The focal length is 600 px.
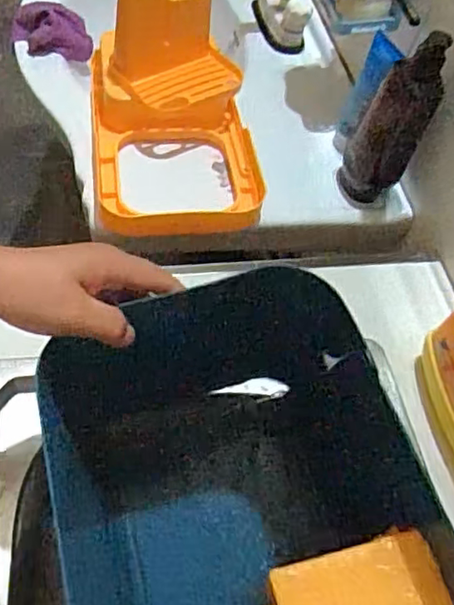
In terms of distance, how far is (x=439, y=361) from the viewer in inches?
23.49

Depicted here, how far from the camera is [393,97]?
0.67 meters

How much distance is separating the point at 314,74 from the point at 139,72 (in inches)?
10.49

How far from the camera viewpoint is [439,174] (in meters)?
0.77

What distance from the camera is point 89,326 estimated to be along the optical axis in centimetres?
35.6

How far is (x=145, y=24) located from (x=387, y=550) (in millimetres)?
610

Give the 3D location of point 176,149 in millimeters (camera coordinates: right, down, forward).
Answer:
(-70, -206, 775)

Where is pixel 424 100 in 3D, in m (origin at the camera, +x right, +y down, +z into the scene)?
(0.200, -0.217, 0.652)

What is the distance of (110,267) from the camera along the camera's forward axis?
0.37m

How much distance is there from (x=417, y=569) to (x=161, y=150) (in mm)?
558

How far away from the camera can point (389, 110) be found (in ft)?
2.24

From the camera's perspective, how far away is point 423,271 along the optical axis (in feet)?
2.31

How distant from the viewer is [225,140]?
0.79m

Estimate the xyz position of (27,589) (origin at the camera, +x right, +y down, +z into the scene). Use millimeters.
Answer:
(-162, 223, 490)

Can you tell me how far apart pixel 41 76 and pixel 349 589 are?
30.97 inches

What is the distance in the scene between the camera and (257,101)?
2.881 ft

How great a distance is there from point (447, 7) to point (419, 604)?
1.945 ft
